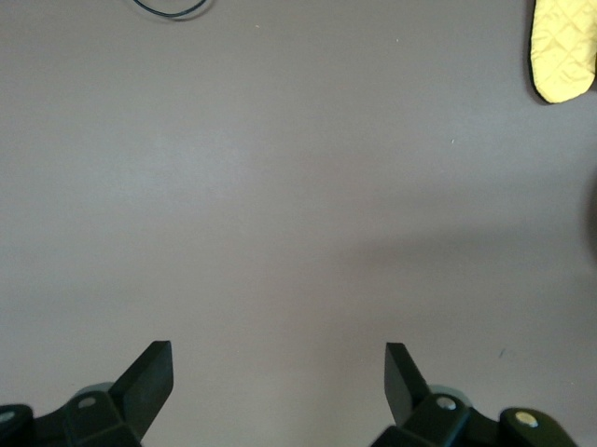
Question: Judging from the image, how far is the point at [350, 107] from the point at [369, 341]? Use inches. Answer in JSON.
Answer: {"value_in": 16}

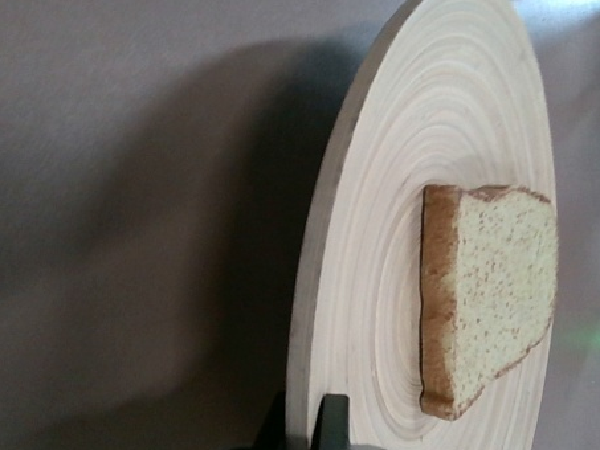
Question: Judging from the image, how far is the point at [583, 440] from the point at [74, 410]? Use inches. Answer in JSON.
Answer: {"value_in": 25}

